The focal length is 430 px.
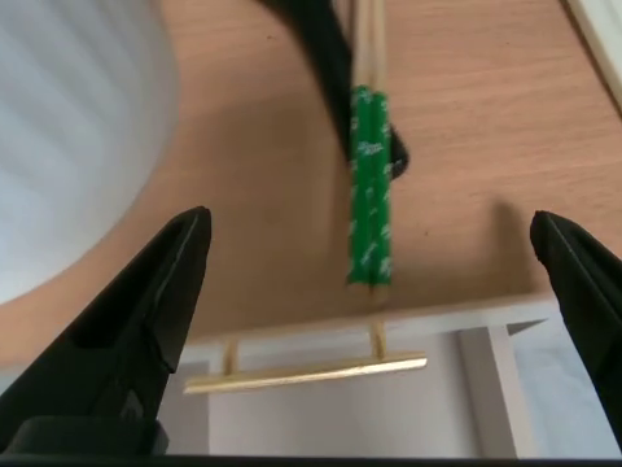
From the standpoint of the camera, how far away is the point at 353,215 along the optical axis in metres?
0.135

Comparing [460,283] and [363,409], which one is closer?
[460,283]

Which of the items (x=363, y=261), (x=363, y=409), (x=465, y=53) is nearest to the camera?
(x=363, y=261)

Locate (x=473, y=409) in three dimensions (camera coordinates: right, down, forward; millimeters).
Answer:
(185, 199, 467)

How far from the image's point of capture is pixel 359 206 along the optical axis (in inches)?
5.32

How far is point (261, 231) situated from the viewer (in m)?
0.156

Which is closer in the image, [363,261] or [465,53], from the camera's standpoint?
[363,261]

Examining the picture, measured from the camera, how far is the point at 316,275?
0.149 m

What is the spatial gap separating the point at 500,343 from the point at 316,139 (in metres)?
0.305

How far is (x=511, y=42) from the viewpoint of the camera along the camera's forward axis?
0.574 ft

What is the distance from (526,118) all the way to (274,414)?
0.447 meters

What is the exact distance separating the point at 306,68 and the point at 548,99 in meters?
0.100

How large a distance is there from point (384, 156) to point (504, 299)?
0.063 m

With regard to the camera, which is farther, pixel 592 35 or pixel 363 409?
pixel 363 409

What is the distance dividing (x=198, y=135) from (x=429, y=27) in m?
0.111

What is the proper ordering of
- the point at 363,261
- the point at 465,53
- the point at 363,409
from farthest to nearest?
the point at 363,409 → the point at 465,53 → the point at 363,261

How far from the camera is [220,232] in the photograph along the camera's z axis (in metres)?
0.158

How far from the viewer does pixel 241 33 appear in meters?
0.193

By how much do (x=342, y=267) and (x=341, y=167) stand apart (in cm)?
3.9

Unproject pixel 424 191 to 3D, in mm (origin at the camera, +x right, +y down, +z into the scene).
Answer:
(42, -15, 153)

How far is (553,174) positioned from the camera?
0.491 feet

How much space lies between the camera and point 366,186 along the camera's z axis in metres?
0.138

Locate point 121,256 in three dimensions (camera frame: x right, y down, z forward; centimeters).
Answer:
(-6.8, 0.8, 15.9)
